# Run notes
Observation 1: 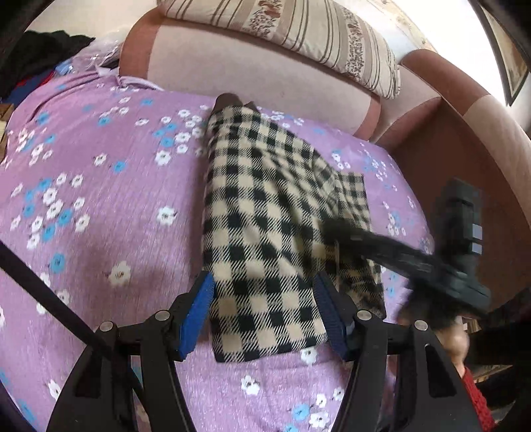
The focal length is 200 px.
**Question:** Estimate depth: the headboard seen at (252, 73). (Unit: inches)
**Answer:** 15.4 inches.

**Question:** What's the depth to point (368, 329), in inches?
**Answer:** 2.6 inches.

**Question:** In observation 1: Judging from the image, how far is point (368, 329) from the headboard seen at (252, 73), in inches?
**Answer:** 20.4 inches.

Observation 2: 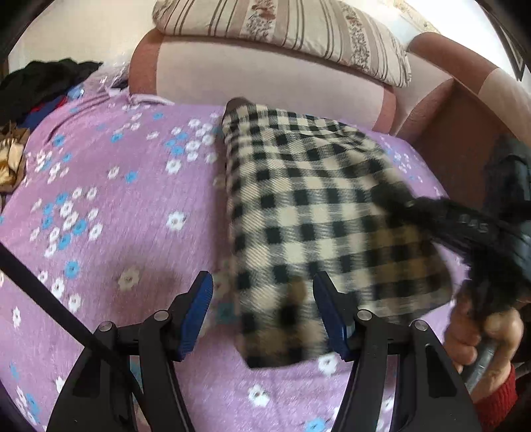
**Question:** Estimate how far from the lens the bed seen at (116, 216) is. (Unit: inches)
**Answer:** 8.0 inches.

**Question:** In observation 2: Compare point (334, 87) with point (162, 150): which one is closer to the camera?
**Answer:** Point (162, 150).

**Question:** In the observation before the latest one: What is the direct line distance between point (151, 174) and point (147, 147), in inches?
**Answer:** 2.2 inches.

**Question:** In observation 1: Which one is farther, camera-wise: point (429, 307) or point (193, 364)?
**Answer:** Point (193, 364).

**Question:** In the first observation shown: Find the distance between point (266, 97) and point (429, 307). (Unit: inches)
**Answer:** 20.7 inches.

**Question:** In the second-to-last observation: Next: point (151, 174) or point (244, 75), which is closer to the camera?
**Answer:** Point (151, 174).

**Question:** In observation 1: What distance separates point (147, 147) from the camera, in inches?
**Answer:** 9.9 inches.

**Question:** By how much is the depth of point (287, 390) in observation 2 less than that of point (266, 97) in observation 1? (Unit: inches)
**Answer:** 12.1 inches.

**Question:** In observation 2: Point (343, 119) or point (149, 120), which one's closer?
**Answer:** Point (149, 120).

